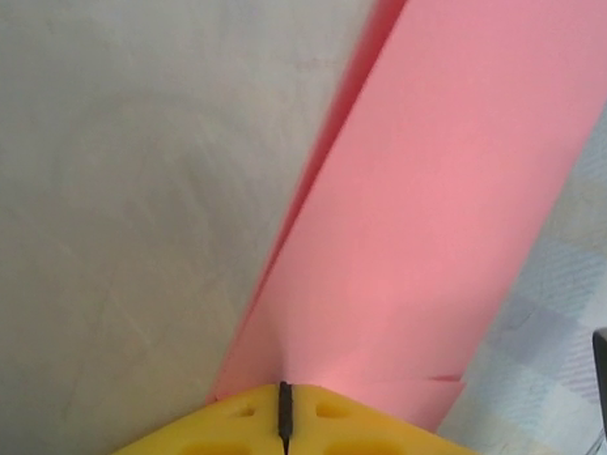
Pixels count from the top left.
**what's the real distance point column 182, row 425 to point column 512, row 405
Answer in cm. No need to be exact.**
Approximately 20 cm

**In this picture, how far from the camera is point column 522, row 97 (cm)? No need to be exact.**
Approximately 12 cm

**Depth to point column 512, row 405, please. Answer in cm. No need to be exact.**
Approximately 23 cm

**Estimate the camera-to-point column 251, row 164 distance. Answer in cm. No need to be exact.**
Approximately 7 cm

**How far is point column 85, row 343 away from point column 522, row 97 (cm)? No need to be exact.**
Approximately 11 cm

